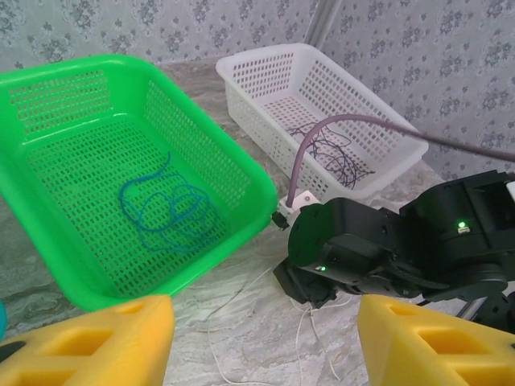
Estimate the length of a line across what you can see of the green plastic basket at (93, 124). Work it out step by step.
Actual size ≈ 26.2 cm
Edge pixels: (23, 224), (203, 112)
Apparent size = √((203 - 23)² + (224 - 112)²) = 212 px
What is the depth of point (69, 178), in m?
0.448
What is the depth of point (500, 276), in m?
0.218
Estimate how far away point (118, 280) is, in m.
0.386
